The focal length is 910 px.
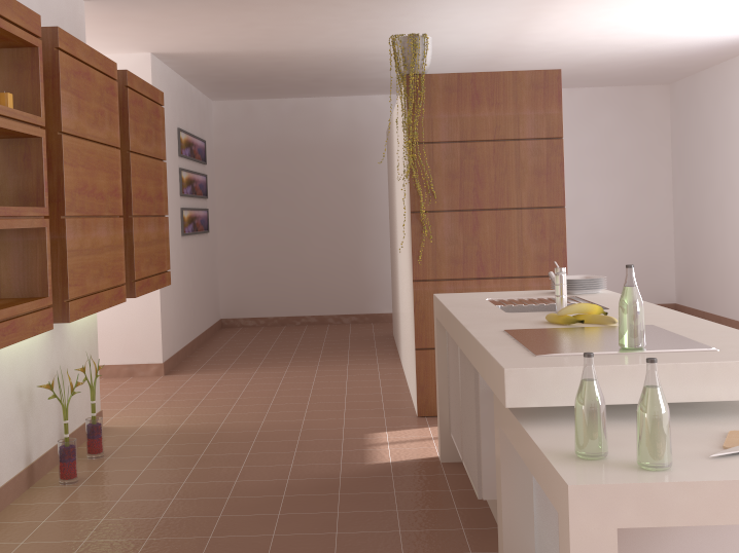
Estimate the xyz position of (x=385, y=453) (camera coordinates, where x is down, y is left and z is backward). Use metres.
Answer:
(0.88, -0.08, -4.60)

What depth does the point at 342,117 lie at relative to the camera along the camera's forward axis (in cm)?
993

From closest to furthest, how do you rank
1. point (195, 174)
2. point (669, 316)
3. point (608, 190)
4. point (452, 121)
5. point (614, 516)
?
point (614, 516) < point (669, 316) < point (452, 121) < point (195, 174) < point (608, 190)

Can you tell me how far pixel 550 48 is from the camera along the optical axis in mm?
7413

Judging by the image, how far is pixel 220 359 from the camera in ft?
25.6

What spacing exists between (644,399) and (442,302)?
83.0 inches

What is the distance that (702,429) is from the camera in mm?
2271

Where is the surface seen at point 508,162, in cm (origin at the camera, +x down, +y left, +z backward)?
(-66, -81, -529)

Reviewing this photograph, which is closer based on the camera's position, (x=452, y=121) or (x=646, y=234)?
(x=452, y=121)

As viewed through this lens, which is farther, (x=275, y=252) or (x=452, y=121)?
(x=275, y=252)

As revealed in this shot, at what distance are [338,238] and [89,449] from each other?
18.4 feet

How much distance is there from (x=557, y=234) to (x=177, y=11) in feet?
8.83

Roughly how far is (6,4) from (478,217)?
298cm

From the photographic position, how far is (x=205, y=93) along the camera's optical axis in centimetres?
925

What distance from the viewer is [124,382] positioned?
22.4ft

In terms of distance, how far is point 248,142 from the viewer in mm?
9937

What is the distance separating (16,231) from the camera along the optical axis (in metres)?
3.42

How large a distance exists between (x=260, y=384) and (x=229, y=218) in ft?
12.4

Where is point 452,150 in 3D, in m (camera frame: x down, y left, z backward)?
(-0.73, -0.48, -5.28)

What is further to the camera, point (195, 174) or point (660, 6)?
point (195, 174)

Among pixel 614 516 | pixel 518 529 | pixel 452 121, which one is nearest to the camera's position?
pixel 614 516

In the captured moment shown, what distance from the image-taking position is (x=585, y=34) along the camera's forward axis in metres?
6.85

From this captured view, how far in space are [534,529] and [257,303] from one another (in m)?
7.48
